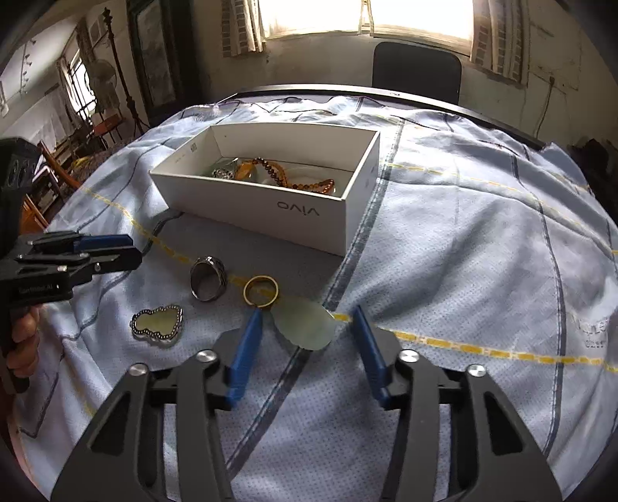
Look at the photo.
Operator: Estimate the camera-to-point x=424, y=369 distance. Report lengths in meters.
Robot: 0.068 meters
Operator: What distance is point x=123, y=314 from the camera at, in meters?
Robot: 0.133 meters
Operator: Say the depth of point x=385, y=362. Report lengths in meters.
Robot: 0.076 meters
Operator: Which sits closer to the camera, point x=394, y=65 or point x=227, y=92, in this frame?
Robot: point x=394, y=65
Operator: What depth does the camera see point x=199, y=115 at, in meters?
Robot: 0.427 meters
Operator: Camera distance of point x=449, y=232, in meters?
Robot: 0.145 meters
